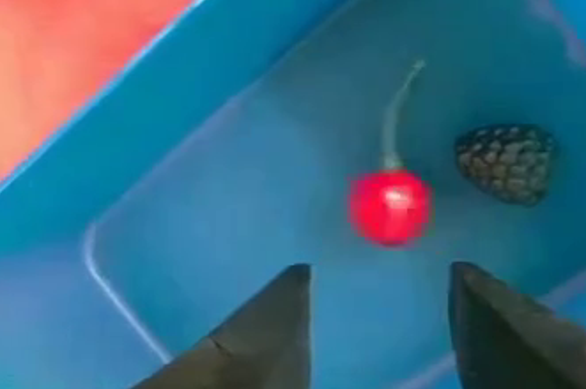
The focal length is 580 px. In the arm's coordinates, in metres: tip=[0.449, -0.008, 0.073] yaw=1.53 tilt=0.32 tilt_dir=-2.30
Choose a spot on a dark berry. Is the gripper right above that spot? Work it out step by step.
Dark berry: at (503, 161)
Going straight down, the gripper lands at: (421, 222)
Offset right in the picture ≈ 0.022 m
Offset up in the picture ≈ 0.017 m
Picture right, in the arm's axes = (cos(yaw), sin(yaw)) = (cos(1.53), sin(1.53)) = (0.041, 0.999)
Picture up, in the arm's axes = (-sin(yaw), cos(yaw)) = (-0.999, 0.041)
Move = offset right · picture right + offset up · picture up = 0.022 · (0.041, 0.999) + 0.017 · (-0.999, 0.041) = (-0.016, 0.023) m
New position = tip + move = (0.449, -0.008) + (-0.016, 0.023) = (0.433, 0.015) m
Distance to move = √((-0.016)² + 0.023²) = 0.028 m
Lined up (within 0.02 m)? 0.028 ≥ 0.02, so no
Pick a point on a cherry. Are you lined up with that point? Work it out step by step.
Cherry: at (388, 202)
Going straight down, the gripper lands at: (421, 222)
Offset right in the picture ≈ -0.009 m
Offset up in the picture ≈ 0.006 m
Picture right, in the arm's axes = (cos(yaw), sin(yaw)) = (cos(1.53), sin(1.53)) = (0.041, 0.999)
Picture up, in the arm's axes = (-sin(yaw), cos(yaw)) = (-0.999, 0.041)
Move = offset right · picture right + offset up · picture up = -0.009 · (0.041, 0.999) + 0.006 · (-0.999, 0.041) = (-0.006, -0.009) m
New position = tip + move = (0.449, -0.008) + (-0.006, -0.009) = (0.443, -0.017) m
Distance to move = √((-0.006)² + (-0.009)²) = 0.011 m
Lined up (within 0.02 m)? 0.011 < 0.02, so yes
